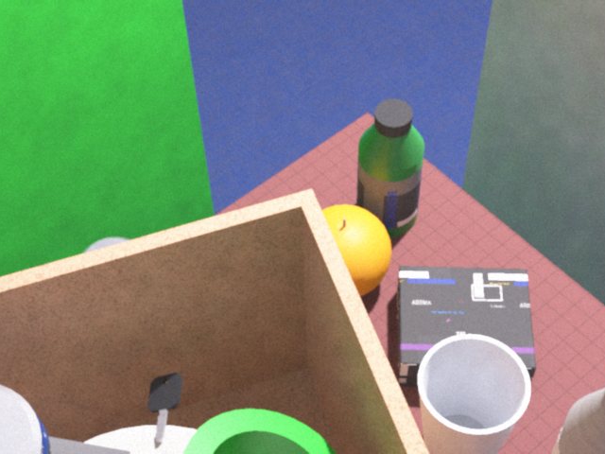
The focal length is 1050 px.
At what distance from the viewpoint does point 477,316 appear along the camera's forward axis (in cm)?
83.2

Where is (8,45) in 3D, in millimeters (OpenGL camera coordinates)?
(-311, 192, -1101)

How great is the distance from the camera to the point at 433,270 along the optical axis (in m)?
0.86

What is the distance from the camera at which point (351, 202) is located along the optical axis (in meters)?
0.95

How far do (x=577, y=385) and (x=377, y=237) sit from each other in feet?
0.64

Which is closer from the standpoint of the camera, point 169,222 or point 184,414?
point 184,414

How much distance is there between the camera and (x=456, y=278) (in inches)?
33.58

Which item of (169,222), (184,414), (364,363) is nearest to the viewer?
(364,363)

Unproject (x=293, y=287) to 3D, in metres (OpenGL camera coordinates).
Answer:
(-0.006, -0.043, -0.746)

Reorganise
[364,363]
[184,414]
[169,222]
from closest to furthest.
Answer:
[364,363], [184,414], [169,222]

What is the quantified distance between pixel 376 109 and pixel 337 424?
248 mm

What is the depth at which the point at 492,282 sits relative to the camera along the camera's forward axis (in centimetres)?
85.0

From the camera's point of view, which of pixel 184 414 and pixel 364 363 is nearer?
pixel 364 363

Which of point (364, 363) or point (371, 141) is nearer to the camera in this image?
point (364, 363)

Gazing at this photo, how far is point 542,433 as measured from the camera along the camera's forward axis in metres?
0.81

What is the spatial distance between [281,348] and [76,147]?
0.57 metres

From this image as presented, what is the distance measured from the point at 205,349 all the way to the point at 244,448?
5.67 inches

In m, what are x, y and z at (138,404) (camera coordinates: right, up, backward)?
(-0.126, -0.136, -0.804)

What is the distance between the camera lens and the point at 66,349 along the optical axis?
0.71m

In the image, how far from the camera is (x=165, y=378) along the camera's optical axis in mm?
716

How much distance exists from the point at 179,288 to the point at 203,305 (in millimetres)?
32

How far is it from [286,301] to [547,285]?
25.7 cm

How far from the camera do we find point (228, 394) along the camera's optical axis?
83.6 cm
